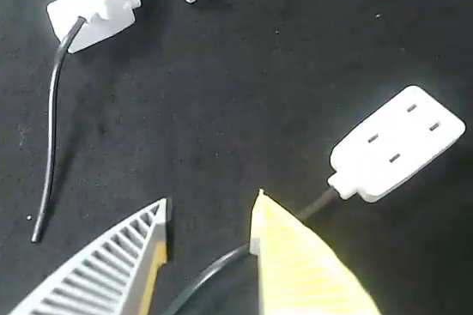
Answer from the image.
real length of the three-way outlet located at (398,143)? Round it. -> 5 cm
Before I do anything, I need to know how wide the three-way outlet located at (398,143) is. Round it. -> 3 cm
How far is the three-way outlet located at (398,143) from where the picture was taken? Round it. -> 15 cm
